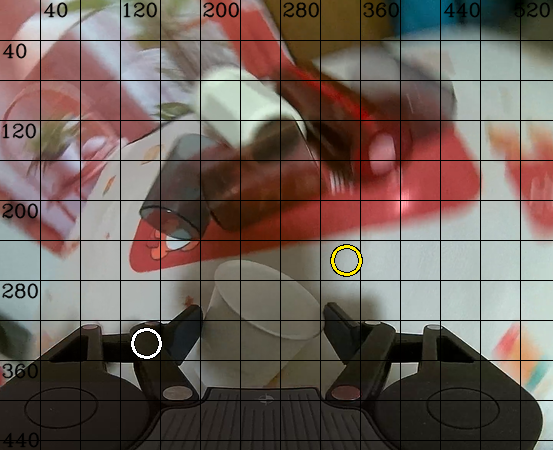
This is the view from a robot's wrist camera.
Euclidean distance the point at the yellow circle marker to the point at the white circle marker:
6 inches
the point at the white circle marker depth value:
3 inches
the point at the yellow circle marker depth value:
8 inches
